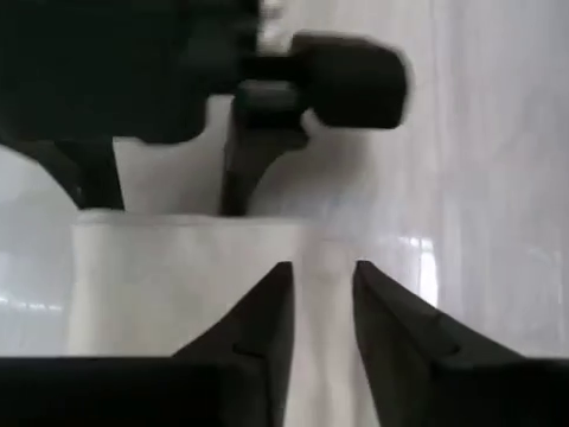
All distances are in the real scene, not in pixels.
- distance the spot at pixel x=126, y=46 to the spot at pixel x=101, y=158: 10 cm
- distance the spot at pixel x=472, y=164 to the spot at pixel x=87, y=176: 19 cm
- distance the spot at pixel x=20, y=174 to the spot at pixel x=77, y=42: 20 cm
